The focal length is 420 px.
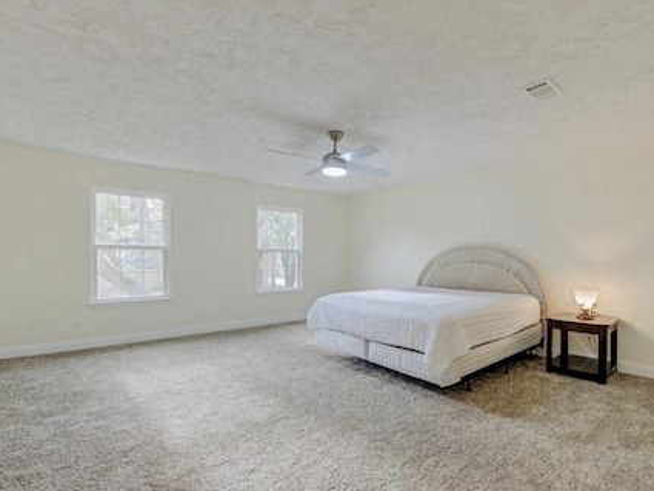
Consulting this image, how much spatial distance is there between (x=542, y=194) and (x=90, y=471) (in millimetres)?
4550

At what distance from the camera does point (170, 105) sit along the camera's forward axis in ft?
10.6

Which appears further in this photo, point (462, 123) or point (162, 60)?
point (462, 123)

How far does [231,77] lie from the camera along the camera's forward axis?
2.69m

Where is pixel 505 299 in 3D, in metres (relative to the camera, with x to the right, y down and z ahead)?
(1.80, 0.54, 4.02)

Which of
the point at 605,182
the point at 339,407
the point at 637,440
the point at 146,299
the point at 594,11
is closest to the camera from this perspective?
the point at 594,11

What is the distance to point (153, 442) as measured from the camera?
2633 millimetres

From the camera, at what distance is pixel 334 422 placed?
2.84 meters

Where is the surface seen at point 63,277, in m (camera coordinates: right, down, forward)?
(-2.88, 0.36, 4.90)

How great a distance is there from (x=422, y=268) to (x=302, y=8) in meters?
4.41

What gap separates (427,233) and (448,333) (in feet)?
9.35

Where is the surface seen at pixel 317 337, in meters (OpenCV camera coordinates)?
(-0.09, 0.99, 4.46)

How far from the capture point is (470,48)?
2188 millimetres

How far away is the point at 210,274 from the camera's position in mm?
5902

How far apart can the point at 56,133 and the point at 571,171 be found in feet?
16.5

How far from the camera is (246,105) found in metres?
3.13

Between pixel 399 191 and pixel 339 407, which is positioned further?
pixel 399 191

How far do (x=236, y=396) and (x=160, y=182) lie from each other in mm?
3202

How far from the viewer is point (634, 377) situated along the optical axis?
3542 millimetres

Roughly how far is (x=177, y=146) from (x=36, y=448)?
285 centimetres

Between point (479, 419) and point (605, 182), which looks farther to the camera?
point (605, 182)

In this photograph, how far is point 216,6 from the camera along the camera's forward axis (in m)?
1.98

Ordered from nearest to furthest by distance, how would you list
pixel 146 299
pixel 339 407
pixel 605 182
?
1. pixel 339 407
2. pixel 605 182
3. pixel 146 299
